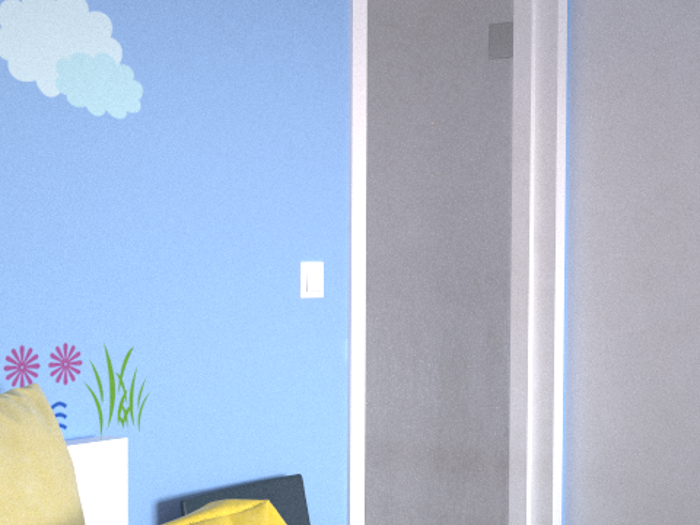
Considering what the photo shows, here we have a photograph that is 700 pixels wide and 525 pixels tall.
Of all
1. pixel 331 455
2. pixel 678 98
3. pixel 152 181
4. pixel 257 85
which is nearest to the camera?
pixel 152 181

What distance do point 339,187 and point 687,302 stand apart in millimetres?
1198

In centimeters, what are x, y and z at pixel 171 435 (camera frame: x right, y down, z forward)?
(-35, 34, 251)

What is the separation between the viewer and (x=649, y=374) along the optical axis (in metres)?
3.66

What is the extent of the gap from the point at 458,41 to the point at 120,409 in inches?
75.7

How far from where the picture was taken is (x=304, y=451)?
2.83 meters

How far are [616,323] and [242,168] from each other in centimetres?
148

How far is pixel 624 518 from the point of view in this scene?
370cm

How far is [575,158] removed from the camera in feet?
12.5

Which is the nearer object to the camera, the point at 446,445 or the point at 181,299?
the point at 181,299

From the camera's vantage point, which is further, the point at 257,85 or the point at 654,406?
the point at 654,406

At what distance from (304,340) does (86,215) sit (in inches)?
26.6

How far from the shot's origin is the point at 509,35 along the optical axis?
150 inches

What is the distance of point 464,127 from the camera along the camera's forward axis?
3.89 metres

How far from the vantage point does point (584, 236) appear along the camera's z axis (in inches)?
149

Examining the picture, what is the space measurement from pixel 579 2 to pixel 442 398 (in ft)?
4.06

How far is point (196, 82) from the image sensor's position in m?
2.56

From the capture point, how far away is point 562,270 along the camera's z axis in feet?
12.4

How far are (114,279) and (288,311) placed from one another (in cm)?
51

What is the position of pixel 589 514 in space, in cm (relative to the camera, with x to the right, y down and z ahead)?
(70, 74, 376)

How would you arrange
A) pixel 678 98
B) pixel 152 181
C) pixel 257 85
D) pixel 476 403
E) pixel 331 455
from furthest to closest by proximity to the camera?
pixel 476 403
pixel 678 98
pixel 331 455
pixel 257 85
pixel 152 181

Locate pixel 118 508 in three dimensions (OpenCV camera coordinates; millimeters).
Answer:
(-413, 439, 2281)
